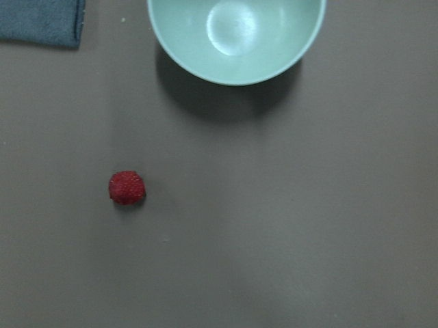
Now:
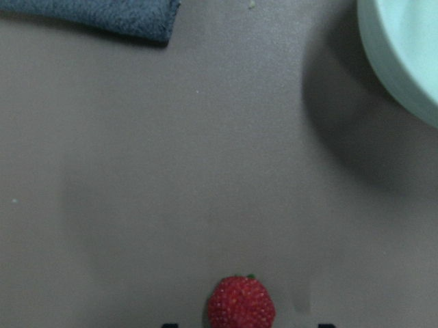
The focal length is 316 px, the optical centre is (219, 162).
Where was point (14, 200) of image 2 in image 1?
[1, 144]
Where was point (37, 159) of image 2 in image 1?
[11, 120]
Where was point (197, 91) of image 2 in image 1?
[97, 74]
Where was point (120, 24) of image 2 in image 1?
[49, 40]
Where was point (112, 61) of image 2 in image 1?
[48, 60]
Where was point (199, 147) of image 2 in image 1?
[101, 106]
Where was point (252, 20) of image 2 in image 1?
[125, 29]
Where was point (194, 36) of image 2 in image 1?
[93, 42]
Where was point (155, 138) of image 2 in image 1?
[75, 103]
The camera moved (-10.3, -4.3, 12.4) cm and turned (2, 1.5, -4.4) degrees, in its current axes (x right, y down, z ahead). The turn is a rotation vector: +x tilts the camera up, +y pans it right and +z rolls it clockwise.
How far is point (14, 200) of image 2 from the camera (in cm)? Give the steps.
Match in image 1: (1, 144)
Lens distortion: small
Corrected for the turn = (1, 144) rotated by (-2, -1.5, 4.4) degrees = (-9, 138)
Shift in y = 138 - 200 = -62 px
Pixels from centre = 138 - 162 = -24 px
Depth = (focal length * move down - pixels from centre * move ahead) / shift = (316 * (-4.3) - (-24) * 12.4) / (-62) = (-1358.8 - (-297.6)) / (-62) = -1061.2 / (-62) = 17.1 cm
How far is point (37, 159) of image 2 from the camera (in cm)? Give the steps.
Match in image 1: (11, 120)
Lens distortion: small
Corrected for the turn = (11, 120) rotated by (-2, -1.5, 4.4) degrees = (4, 114)
Shift in y = 114 - 159 = -45 px
Pixels from centre = 114 - 162 = -48 px
Depth = (focal length * move down - pixels from centre * move ahead) / shift = (316 * (-4.3) - (-48) * 12.4) / (-45) = (-1358.8 - (-595.2)) / (-45) = -763.6 / (-45) = 17.0 cm
